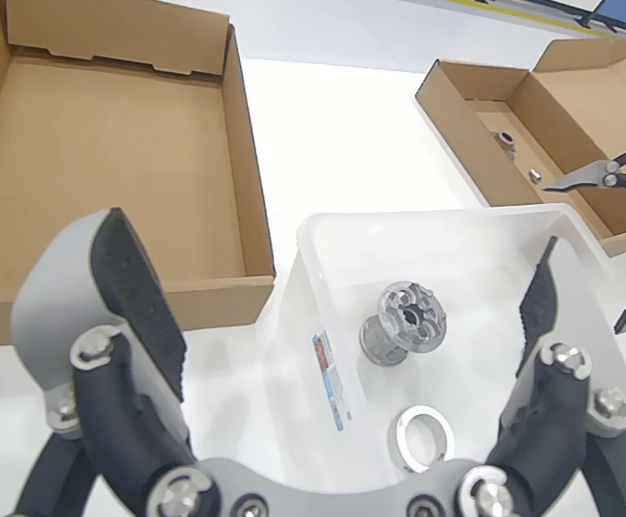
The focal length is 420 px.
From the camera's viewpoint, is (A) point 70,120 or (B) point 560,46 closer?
(A) point 70,120

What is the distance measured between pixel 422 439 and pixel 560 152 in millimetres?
502

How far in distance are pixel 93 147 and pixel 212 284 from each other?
21.3 cm

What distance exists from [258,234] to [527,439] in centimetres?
27.3

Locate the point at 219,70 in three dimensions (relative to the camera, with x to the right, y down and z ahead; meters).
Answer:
(-0.107, -0.213, 0.462)

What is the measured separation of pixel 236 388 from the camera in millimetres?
314

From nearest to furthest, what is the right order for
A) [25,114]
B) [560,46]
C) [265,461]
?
[265,461] → [25,114] → [560,46]

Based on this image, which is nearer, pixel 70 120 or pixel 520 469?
pixel 520 469

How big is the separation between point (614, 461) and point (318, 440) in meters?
0.255

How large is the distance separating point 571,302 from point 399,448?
262mm

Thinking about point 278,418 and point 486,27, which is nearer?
point 278,418

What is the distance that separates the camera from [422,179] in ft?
1.654

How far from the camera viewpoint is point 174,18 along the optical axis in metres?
0.411

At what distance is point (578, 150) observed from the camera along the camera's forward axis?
1.935 feet

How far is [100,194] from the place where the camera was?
359 mm

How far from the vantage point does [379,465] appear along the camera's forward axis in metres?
0.238

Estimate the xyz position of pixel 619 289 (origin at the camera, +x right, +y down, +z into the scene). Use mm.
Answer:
(266, 28, 356)

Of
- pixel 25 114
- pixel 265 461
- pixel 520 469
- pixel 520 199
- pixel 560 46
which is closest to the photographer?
pixel 520 469

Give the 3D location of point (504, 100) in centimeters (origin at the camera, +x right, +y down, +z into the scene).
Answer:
(31.7, -26.1, 66.7)

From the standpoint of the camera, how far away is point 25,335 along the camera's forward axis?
0.086m

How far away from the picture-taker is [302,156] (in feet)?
1.522

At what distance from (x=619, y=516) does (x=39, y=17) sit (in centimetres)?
51.9

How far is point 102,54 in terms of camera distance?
0.415m
